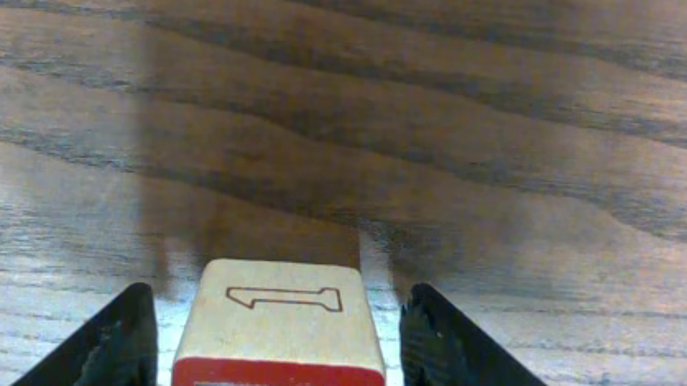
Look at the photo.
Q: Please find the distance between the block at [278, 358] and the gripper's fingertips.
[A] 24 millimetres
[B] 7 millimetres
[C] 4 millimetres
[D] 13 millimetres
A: A
